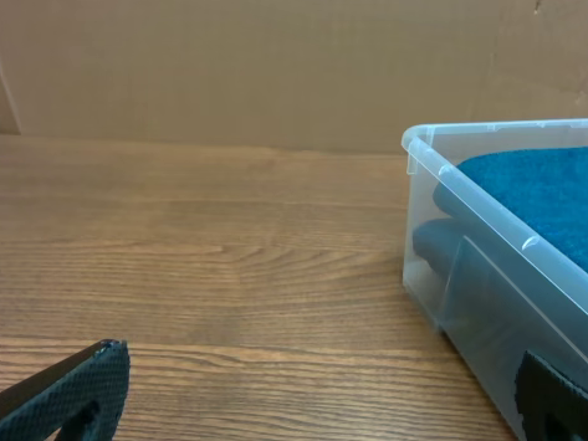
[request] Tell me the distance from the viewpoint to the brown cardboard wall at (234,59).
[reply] 0.552 metres
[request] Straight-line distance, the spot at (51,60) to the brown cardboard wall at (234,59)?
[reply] 0.251 metres
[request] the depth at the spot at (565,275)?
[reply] 0.171 metres
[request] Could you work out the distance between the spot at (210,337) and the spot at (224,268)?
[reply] 0.079 metres
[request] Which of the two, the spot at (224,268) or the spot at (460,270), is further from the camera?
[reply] the spot at (224,268)
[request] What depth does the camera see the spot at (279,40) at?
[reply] 0.536 metres
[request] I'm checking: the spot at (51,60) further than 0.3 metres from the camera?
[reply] yes
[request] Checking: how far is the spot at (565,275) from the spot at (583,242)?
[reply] 0.041 metres
